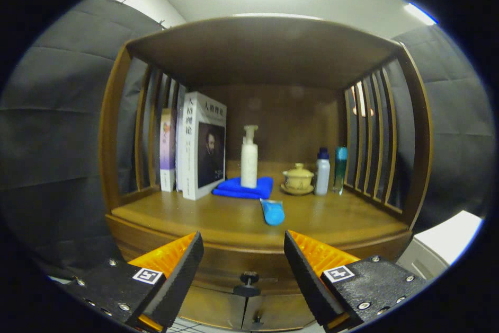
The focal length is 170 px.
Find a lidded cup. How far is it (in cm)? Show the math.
Pixel: (297, 178)
Opposite edges: (283, 178), (312, 179)
Apparent size = sqrt((312 - 283)^2 + (179 - 178)^2) = 29 px
Real size: about 7.2 cm
Distance = focal length * real size / apparent size = 170 * 7.2 / 29 = 42.2 cm
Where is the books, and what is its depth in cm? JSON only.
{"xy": [194, 146], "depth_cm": 34.8}
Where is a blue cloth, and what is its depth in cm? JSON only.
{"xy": [240, 191], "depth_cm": 39.8}
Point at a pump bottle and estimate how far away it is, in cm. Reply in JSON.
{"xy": [249, 157], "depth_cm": 43.1}
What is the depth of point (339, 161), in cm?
41.0
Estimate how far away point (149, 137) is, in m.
0.364
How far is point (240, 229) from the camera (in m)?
0.240
